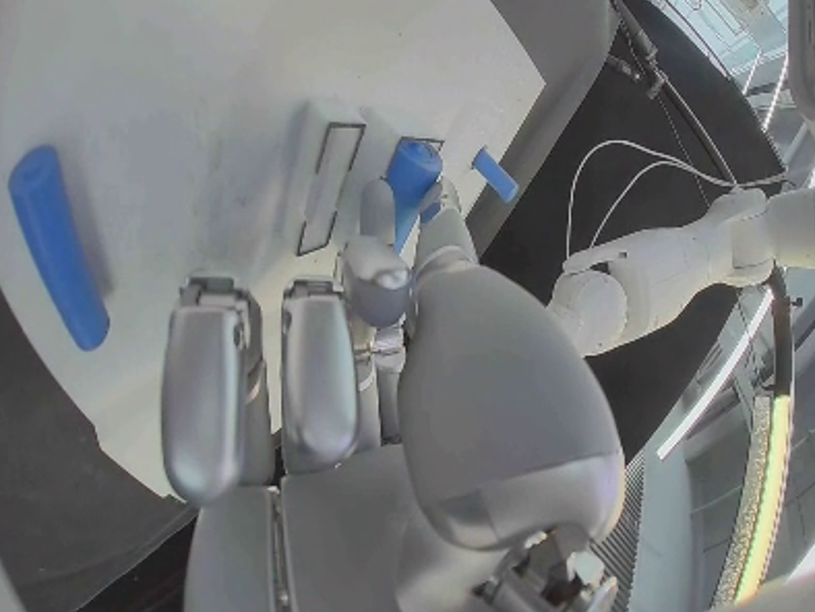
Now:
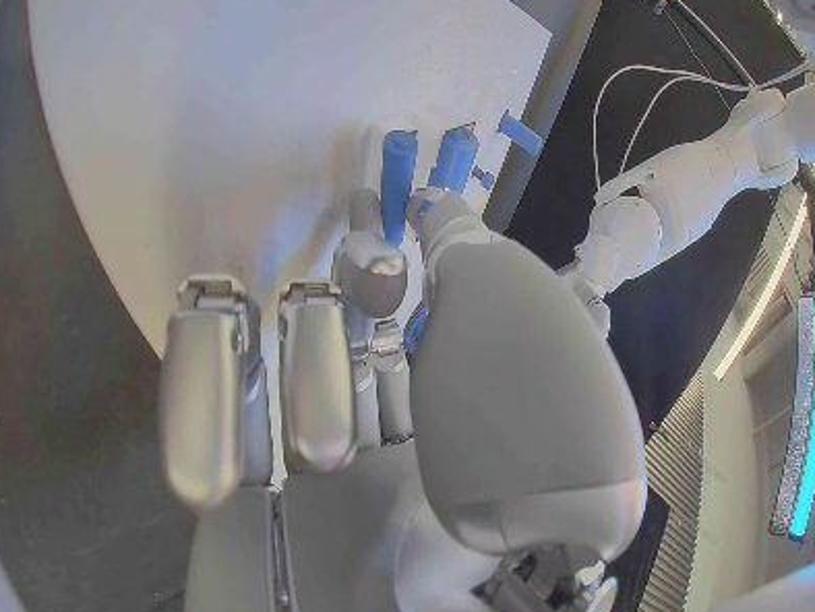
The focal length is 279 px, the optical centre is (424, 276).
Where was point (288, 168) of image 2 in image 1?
[194, 125]
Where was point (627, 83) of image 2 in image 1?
[612, 157]
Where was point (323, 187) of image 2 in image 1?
[240, 163]
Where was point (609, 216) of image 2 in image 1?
[575, 287]
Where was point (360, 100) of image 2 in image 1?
[302, 67]
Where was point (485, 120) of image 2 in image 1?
[456, 148]
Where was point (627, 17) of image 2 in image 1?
[620, 95]
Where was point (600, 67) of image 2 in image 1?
[587, 136]
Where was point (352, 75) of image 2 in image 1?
[295, 31]
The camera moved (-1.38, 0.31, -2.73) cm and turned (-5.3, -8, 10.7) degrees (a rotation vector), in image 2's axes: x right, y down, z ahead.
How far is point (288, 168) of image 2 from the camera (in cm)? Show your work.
In image 1: (194, 125)
Lens distortion: too large to triangulate
Depth ≈ 9.4 cm
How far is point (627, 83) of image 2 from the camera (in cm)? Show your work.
In image 1: (612, 157)
Lens distortion: too large to triangulate
Depth ≈ 55.4 cm
